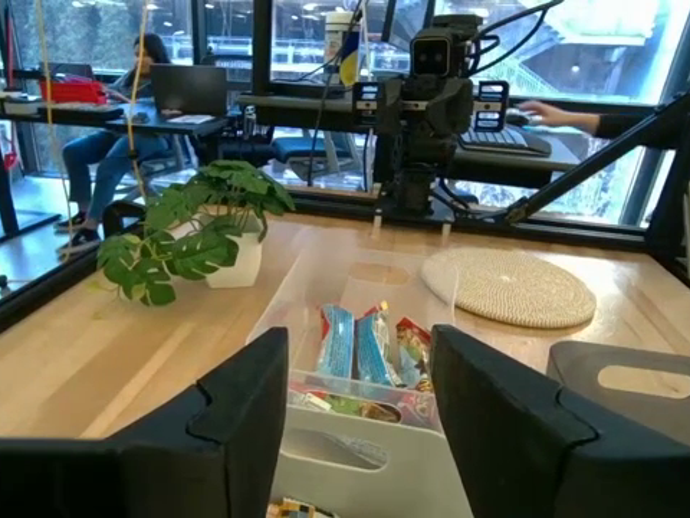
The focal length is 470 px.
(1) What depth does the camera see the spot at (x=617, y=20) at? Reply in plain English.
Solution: 306.5cm from the camera.
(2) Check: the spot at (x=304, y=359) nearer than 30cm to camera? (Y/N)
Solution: N
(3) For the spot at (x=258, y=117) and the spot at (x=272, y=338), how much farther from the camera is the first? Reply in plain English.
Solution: The spot at (x=258, y=117) is farther by 101.4cm.
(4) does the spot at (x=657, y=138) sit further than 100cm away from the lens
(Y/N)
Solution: N
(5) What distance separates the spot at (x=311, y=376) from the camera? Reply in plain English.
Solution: 26.0cm or so.
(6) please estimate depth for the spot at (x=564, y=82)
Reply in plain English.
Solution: Around 324.1cm.
